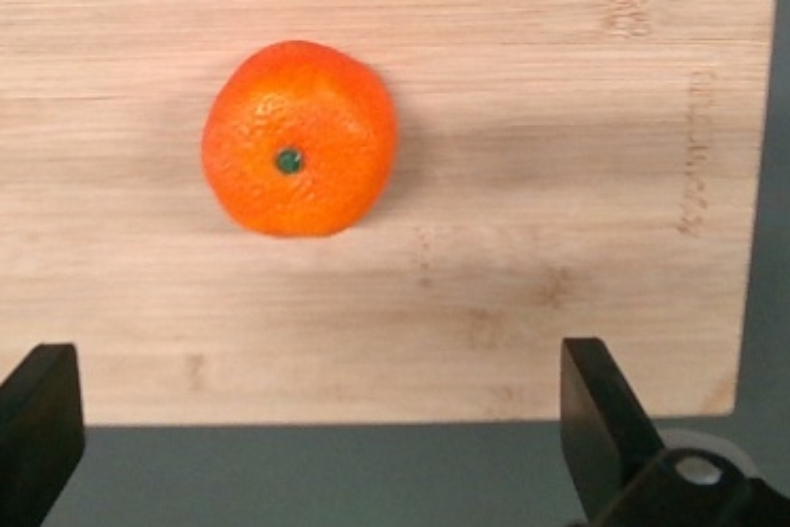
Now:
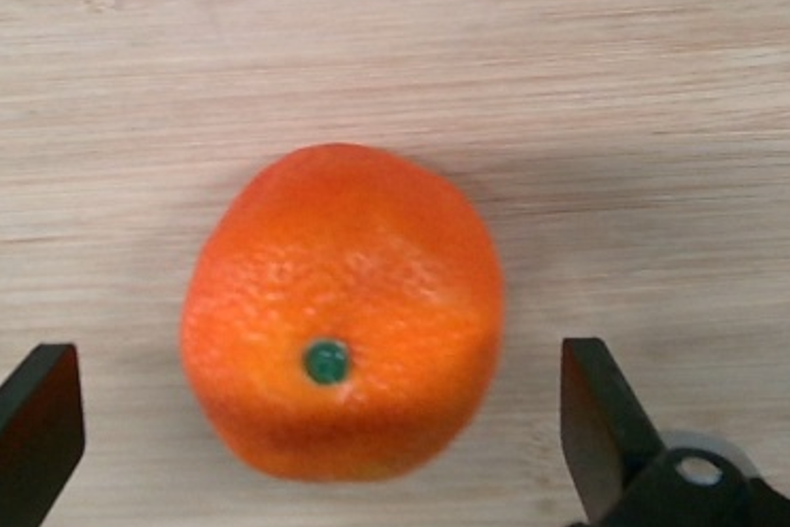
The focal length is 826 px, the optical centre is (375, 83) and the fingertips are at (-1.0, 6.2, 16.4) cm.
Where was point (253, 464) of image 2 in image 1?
[242, 224]
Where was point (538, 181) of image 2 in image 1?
[427, 71]
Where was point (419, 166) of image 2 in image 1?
[350, 59]
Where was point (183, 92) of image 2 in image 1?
[200, 4]
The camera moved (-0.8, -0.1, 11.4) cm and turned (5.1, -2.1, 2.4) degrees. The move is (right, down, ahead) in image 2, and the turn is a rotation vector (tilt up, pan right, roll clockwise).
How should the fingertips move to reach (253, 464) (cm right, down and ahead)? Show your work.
Same point in image 1: (242, 224)
Lens distortion: small
Corrected for the turn = (242, 224) rotated by (-5.1, 2.1, -2.4) degrees = (278, 305)
Shift in y = 305 - 464 = -159 px
Pixels from centre = 305 - 83 = 222 px
Depth = (focal length * move down - pixels from centre * move ahead) / shift = (826 * (-0.1) - 222 * 11.4) / (-159) = (-82.6 - 2530.8) / (-159) = -2613.4 / (-159) = 16.4 cm
Right of the camera = (x - centre x) * depth / focal length = (253 - 375) * 16.4 / 826 = -2.4 cm
Down from the camera = (y - centre y) * depth / focal length = (464 - 83) * 16.4 / 826 = 7.6 cm
Offset = (right, down, depth) - fingertips = (-2.4, 7.6, 16.4) - (-1.0, 6.2, 16.4) = (-1.4, 1.4, 0.0) cm
If I closed now, would that point be between the fingertips? maybe
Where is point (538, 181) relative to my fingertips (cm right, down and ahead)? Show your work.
Same point in image 1: (427, 71)
Lens distortion: small
Corrected for the turn = (427, 71) rotated by (-5.1, 2.1, -2.4) degrees = (459, 142)
Shift in x = 459 - 538 = -79 px
Pixels from centre = 459 - 375 = 84 px
Depth = (focal length * move right - pixels from centre * move ahead) / shift = (826 * (-0.8) - 84 * 11.4) / (-79) = (-660.8 - 957.6) / (-79) = -1618.4 / (-79) = 20.5 cm
Right of the camera = (x - centre x) * depth / focal length = (538 - 375) * 20.5 / 826 = 4.0 cm
Down from the camera = (y - centre y) * depth / focal length = (181 - 83) * 20.5 / 826 = 2.4 cm
Offset = (right, down, depth) - fingertips = (4.0, 2.4, 20.5) - (-1.0, 6.2, 16.4) = (5.0, -3.8, 4.1) cm
If I closed now, would that point be between the fingertips? no
